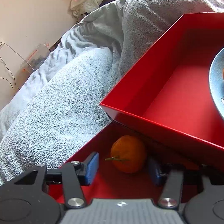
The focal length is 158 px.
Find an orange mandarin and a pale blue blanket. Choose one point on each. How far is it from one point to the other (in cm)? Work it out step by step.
Orange mandarin: pixel (128, 153), depth ≈ 14.3 cm
Pale blue blanket: pixel (55, 104), depth ≈ 25.3 cm
Offset across the image ≈ 13.4 cm
Depth offset = 25.3 - 14.3 = 11.0 cm
Total distance = sqrt(offset across the image^2 + depth offset^2) = sqrt(13.4^2 + 11.0^2) = 17.3 cm
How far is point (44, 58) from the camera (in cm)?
138.0
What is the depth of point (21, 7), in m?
1.140
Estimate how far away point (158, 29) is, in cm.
22.9
